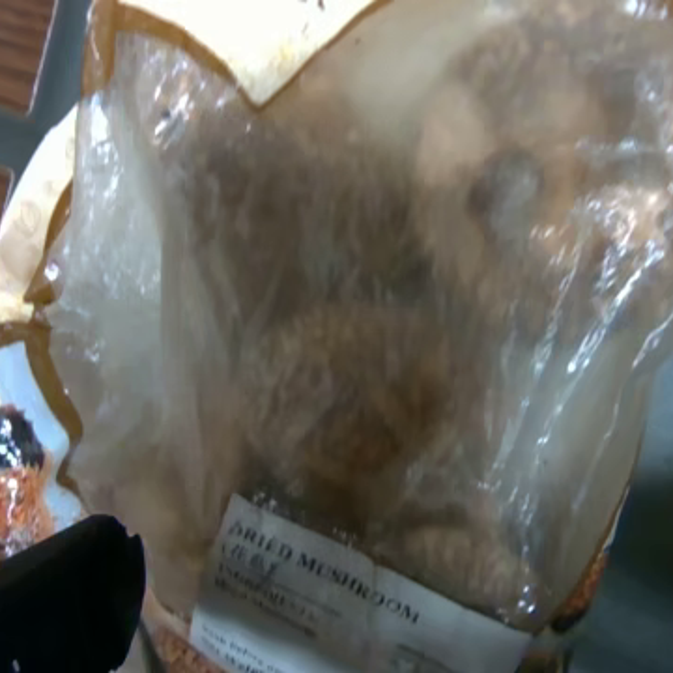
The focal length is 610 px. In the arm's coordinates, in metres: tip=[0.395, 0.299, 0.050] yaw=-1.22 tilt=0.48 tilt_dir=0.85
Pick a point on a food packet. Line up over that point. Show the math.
Food packet: at (417, 206)
Going straight down, the gripper lands at: (420, 553)
Error right in the picture ≈ 0.000 m
Error up in the picture ≈ 0.053 m
Picture right, in the arm's axes = (cos(yaw), sin(yaw)) = (cos(-1.22), sin(-1.22)) = (0.344, -0.939)
Picture up, in the arm's axes = (-sin(yaw), cos(yaw)) = (0.939, 0.344)
Move = error right × picture right + error up × picture up = 0.000 × (0.344, -0.939) + 0.053 × (0.939, 0.344) = (0.050, 0.018) m
Target = tip + move = (0.395, 0.299) + (0.050, 0.018) = (0.445, 0.317) m
Distance to move = √(0.050² + 0.018²) = 0.053 m
Lined up before the move (within 0.02 m)? 0.053 ≥ 0.02, so no
